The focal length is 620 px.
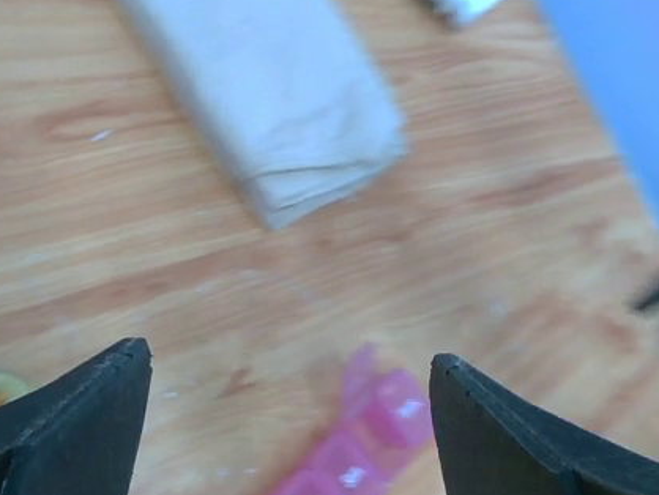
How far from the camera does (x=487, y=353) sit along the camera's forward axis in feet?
1.394

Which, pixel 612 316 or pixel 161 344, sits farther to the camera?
pixel 612 316

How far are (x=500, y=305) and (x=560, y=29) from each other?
0.453 metres

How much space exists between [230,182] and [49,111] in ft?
0.340

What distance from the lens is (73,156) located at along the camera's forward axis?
0.310 m

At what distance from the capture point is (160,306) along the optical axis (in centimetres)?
30.4

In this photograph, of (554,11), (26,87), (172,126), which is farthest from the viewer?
(554,11)

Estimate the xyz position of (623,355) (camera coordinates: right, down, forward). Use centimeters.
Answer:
(24.2, 9.0, 51.6)

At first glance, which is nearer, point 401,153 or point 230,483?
point 230,483

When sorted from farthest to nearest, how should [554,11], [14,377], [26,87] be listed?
[554,11], [26,87], [14,377]

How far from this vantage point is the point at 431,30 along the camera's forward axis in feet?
1.799

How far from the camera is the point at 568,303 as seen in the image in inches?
19.73

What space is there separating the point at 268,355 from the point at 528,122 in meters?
0.370

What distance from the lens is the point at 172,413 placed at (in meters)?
0.286

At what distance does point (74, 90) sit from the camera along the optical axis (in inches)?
12.87

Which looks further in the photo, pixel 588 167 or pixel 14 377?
pixel 588 167

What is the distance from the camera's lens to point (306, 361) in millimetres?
340

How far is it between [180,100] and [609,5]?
0.566 meters

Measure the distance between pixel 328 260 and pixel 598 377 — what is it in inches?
9.92

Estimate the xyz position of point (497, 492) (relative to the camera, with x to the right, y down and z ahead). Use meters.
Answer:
(0.028, 0.040, 0.100)

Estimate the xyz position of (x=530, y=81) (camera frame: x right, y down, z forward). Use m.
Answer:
(0.191, -0.158, 0.610)

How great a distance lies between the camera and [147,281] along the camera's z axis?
0.306 m

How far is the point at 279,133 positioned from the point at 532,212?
0.853ft
